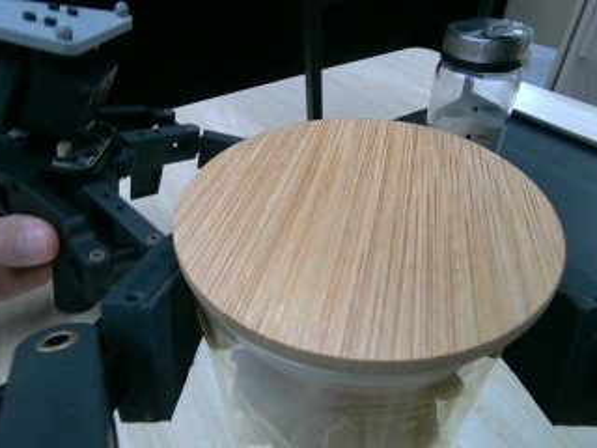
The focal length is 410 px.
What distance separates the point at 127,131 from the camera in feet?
0.740

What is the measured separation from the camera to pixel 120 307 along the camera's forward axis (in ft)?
0.212

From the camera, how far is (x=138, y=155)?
0.228 metres

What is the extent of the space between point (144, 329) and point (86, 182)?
0.147 meters

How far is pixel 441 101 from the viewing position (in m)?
0.278

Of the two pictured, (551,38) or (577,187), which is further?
(551,38)

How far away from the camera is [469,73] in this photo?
0.868ft

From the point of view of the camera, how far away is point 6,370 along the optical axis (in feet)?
0.732

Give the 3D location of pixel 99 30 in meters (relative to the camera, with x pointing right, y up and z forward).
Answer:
(-0.085, 0.083, 0.174)

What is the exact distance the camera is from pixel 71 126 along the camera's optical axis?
18.0cm

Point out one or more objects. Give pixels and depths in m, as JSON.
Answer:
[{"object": "round bamboo lid", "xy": [368, 243], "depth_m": 0.062}]

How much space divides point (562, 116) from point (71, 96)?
0.460 meters

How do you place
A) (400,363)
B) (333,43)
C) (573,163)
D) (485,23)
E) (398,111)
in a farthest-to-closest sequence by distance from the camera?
1. (333,43)
2. (398,111)
3. (573,163)
4. (485,23)
5. (400,363)

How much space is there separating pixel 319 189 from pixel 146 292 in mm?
34

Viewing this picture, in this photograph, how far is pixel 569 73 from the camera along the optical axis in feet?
4.991

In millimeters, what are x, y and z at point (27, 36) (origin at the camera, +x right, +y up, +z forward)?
(-103, 71, 156)
